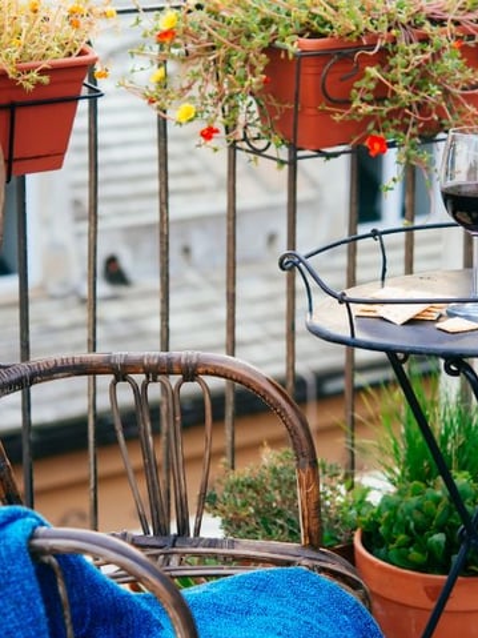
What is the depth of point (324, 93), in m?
3.632
